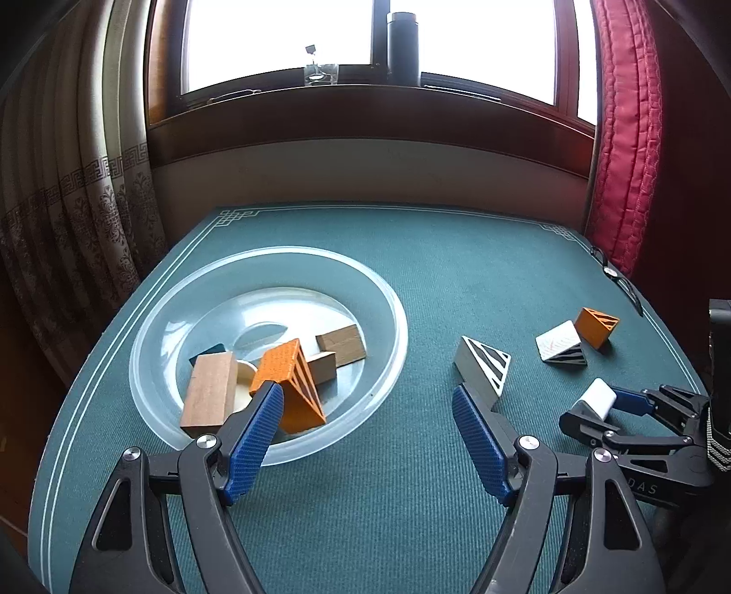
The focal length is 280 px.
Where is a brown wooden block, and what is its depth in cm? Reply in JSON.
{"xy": [343, 341], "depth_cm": 21.2}
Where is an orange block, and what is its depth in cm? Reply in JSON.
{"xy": [283, 363], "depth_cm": 15.6}
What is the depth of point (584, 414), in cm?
14.9
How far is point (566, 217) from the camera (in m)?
0.516
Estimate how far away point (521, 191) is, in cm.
50.0
